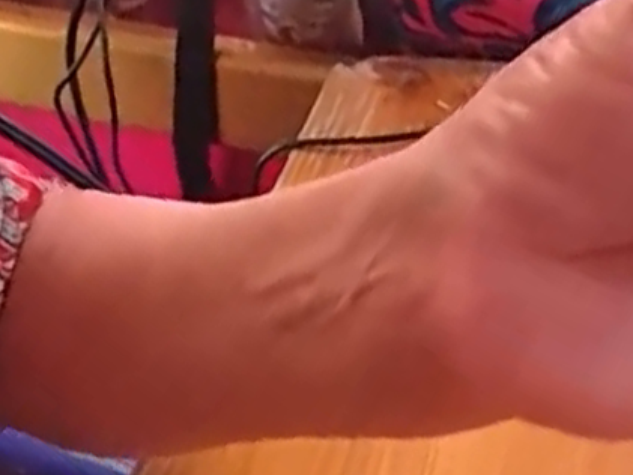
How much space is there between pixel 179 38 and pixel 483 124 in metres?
0.454

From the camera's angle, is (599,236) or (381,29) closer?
(599,236)

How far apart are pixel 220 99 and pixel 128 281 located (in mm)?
339

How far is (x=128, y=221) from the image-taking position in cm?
30.6

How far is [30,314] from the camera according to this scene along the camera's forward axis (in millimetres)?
305

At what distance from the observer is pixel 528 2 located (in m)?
0.487

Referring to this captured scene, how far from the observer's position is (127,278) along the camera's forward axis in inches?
11.31

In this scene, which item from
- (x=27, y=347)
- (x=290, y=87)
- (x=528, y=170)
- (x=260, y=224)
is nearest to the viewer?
(x=528, y=170)

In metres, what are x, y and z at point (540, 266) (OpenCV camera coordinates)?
(0.038, 0.005, 0.176)

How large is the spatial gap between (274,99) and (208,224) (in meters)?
0.335

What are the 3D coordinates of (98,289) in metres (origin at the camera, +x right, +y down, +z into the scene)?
(-0.063, 0.015, 0.294)

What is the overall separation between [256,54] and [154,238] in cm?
34.0

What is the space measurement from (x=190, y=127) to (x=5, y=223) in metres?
0.330

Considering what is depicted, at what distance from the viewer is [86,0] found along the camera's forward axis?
590 mm

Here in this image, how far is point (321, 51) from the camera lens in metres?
0.629

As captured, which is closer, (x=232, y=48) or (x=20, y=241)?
(x=20, y=241)

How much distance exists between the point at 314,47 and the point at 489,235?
46.8 cm

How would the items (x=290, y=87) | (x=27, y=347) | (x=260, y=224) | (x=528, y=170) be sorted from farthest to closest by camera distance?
(x=290, y=87), (x=27, y=347), (x=260, y=224), (x=528, y=170)

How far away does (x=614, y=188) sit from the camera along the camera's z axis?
0.561 ft

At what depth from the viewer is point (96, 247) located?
306mm

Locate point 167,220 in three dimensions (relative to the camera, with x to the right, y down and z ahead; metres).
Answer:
(-0.043, -0.005, 0.294)

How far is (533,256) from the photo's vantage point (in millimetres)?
176

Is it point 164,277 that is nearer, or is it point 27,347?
point 164,277
